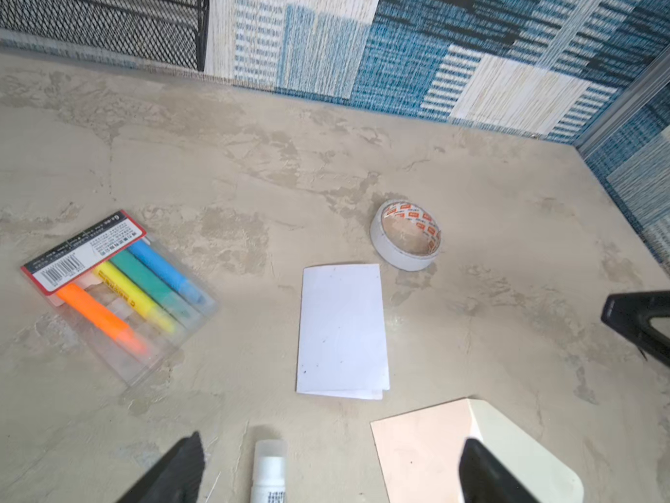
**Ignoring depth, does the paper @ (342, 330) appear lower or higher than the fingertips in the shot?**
higher

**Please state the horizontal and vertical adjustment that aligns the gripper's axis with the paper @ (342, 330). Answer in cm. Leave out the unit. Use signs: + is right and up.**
(1.6, -10.5)

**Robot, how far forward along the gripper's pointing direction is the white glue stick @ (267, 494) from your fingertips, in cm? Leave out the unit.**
8.1

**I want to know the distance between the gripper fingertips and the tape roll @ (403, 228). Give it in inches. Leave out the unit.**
14.8

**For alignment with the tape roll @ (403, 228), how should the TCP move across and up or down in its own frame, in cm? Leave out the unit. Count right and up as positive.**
(10.6, -6.2)

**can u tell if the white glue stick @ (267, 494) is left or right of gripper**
left

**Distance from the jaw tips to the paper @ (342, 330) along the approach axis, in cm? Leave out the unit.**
20.1

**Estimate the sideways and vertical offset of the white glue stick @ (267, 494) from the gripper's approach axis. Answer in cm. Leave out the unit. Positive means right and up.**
(-4.2, -15.0)

